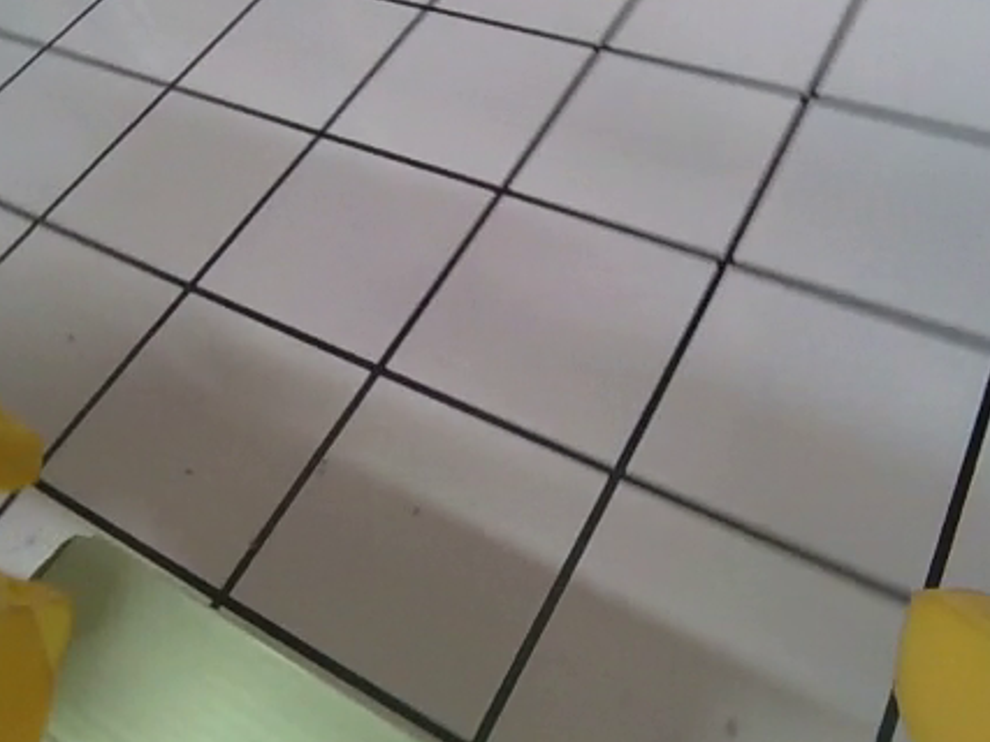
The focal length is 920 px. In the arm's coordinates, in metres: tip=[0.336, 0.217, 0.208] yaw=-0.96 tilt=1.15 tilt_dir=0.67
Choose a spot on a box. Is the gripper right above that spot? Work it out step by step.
Box: at (251, 729)
Where the gripper would land: below the image
Error right in the image ≈ -0.057 m
Error up in the image ≈ 0.019 m
Image right, in the arm's axes = (cos(yaw), sin(yaw)) = (cos(-0.96), sin(-0.96)) = (0.574, -0.819)
Image up, in the arm's axes = (-sin(yaw), cos(yaw)) = (0.819, 0.574)
Move = error right × image right + error up × image up = -0.057 × (0.574, -0.819) + 0.019 × (0.819, 0.574) = (-0.017, 0.058) m
Target = tip + move = (0.336, 0.217) + (-0.017, 0.058) = (0.319, 0.275) m
Length of the move = √((-0.017)² + 0.058²) = 0.060 m
Lined up (within 0.02 m)? 0.060 ≥ 0.02, so no
